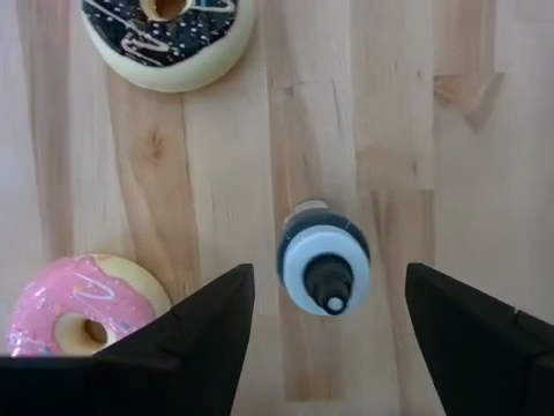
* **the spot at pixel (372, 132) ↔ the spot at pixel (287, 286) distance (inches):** 4.7
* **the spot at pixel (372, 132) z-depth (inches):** 7.9
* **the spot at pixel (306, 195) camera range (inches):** 8.1
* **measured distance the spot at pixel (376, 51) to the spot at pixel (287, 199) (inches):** 3.6
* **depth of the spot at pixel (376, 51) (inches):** 7.7
